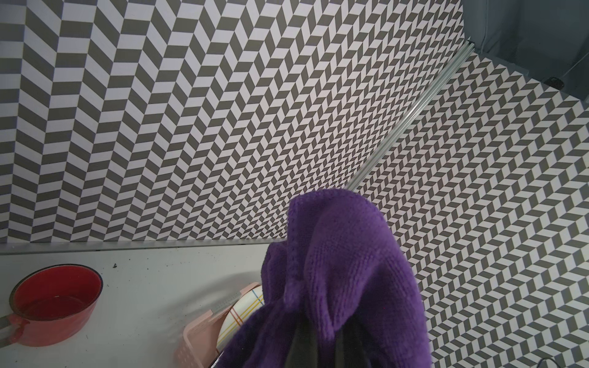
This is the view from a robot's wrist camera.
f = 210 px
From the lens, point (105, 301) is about 417 millimetres away.
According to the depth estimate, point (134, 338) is 405 millimetres from the camera.
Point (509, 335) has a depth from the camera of 614 millimetres.
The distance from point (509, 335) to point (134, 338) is 984 millimetres.
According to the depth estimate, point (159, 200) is 495 millimetres from the camera.
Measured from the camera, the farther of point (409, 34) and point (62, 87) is point (409, 34).
